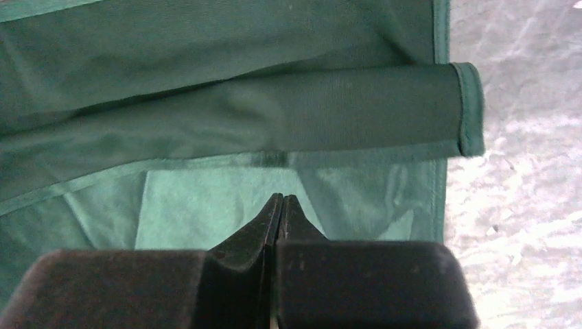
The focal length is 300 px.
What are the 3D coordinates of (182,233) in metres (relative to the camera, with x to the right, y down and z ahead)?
(-0.080, 0.049, 0.208)

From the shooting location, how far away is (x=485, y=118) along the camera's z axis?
163 mm

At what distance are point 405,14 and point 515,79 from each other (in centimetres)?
6.9

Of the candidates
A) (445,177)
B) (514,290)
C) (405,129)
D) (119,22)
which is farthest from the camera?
(514,290)

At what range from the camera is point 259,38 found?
0.15 meters

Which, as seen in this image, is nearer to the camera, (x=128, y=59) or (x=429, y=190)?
(x=128, y=59)

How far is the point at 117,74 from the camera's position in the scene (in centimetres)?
16.5

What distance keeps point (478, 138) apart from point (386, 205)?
0.07 meters

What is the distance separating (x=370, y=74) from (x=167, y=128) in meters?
0.12

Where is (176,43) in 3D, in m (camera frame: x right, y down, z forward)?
(-0.064, -0.063, 0.156)

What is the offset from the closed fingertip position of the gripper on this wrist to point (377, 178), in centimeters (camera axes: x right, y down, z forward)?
(5.5, -0.9, 3.3)

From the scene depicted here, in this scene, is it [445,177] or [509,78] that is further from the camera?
[445,177]

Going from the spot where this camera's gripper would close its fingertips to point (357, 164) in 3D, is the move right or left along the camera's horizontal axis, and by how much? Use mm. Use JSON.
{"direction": "right", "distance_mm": 34}

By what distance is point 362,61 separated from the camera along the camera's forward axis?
0.507 ft

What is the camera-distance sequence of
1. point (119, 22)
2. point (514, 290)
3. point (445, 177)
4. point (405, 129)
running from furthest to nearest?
point (514, 290)
point (445, 177)
point (119, 22)
point (405, 129)

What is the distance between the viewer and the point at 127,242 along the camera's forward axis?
0.21 m

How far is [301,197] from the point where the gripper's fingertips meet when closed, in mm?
42

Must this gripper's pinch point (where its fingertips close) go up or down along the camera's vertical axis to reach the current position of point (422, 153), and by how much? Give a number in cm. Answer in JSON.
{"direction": "up", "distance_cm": 2.3}

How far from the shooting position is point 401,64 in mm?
154

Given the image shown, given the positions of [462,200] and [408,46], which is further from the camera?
[462,200]

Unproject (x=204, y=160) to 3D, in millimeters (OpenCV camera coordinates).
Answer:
(-56, -1, 179)

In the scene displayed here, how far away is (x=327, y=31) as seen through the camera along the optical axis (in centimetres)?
15.0

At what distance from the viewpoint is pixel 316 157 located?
0.14 metres

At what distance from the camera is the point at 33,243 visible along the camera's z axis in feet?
0.72

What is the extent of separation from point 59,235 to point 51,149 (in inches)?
2.80

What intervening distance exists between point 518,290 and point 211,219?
0.22m

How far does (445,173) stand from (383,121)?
71mm
